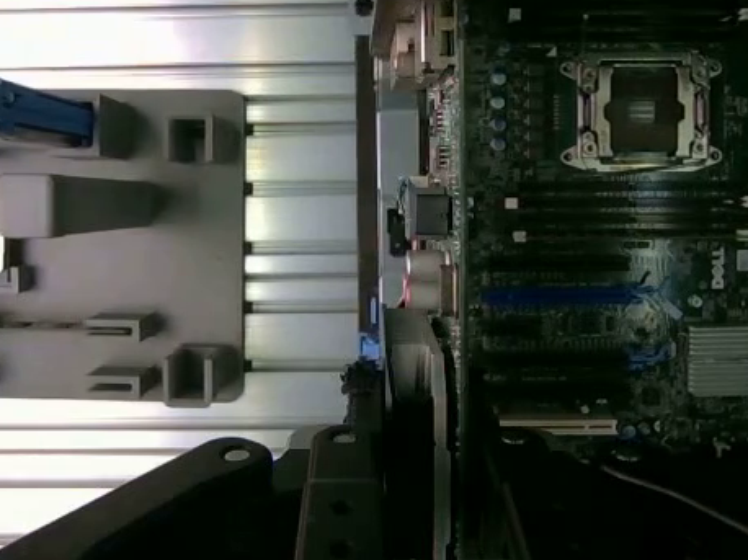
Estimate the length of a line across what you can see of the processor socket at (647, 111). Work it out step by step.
True size ≈ 8.3 cm
Edges: (577, 113), (710, 110)
Size in pixels = √((710 - 577)² + (113 - 110)²) = 133 px
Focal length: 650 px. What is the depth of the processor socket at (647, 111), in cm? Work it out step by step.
Depth = focal length · true size / size in pixels = 650 · 8.3 / 133 = 40.6 cm
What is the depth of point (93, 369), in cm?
42.6
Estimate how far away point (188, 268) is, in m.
0.426
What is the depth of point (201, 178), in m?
0.425
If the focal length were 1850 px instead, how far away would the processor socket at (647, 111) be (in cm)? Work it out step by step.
Depth = focal length · true size / size in pixels = 1850 · 8.3 / 133 = 115.5 cm
